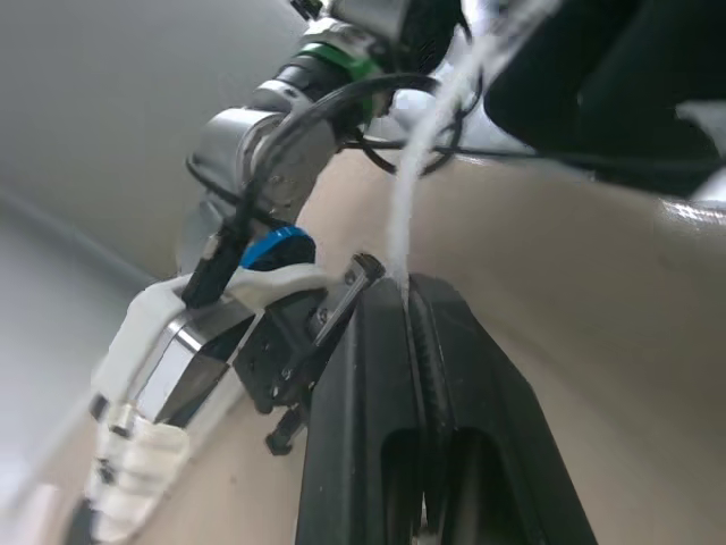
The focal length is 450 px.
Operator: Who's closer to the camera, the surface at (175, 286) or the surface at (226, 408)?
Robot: The surface at (175, 286)
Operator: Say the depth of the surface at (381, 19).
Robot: ~27.7 cm
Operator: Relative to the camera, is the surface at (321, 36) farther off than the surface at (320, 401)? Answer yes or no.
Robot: Yes
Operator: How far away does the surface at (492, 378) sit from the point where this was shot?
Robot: ~6.4 cm
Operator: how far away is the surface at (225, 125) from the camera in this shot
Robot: ~25.8 cm
